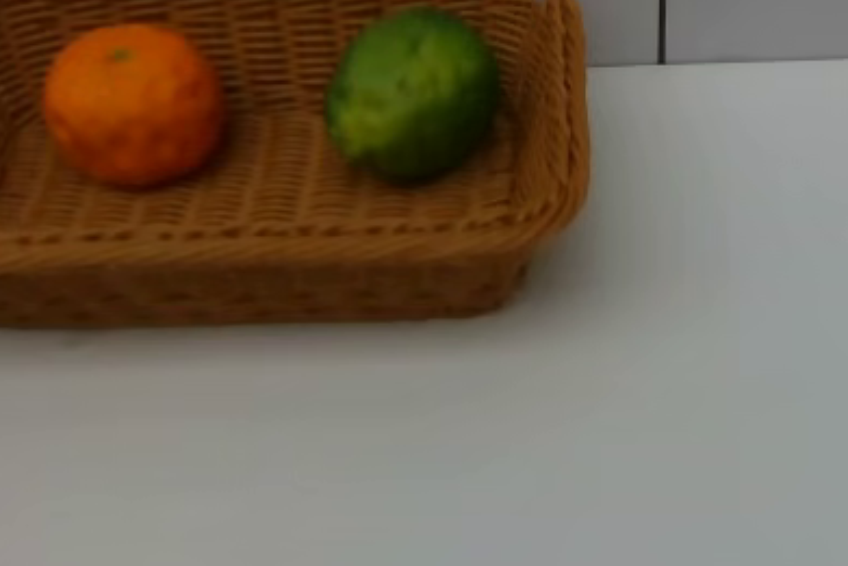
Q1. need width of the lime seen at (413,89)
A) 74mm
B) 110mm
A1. A

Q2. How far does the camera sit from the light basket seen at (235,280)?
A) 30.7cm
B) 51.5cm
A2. B

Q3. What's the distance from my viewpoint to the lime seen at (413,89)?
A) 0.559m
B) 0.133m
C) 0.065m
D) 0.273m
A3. A

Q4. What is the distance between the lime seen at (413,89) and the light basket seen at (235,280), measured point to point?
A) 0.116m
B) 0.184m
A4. A

